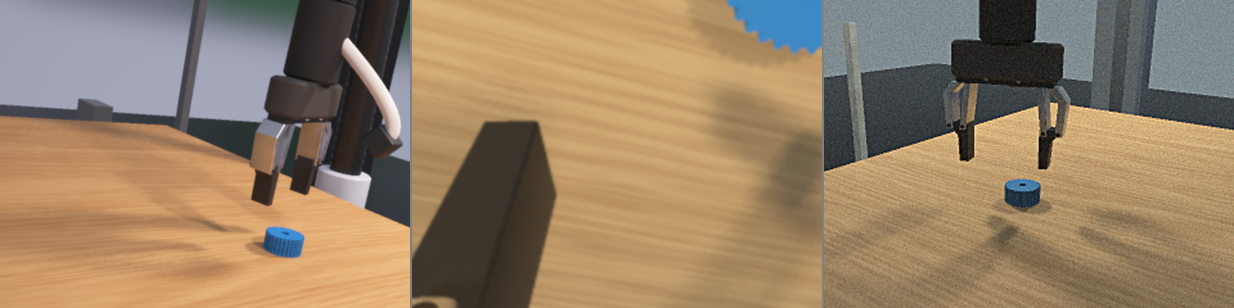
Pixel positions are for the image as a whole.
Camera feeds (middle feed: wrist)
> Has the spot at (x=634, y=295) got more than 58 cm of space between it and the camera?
no
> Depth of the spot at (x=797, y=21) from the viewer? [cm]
approx. 11.8 cm
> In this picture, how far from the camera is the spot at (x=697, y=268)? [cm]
approx. 22.8 cm
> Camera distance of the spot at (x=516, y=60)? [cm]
approx. 15.9 cm
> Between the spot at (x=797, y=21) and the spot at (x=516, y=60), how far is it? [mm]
approx. 78 mm
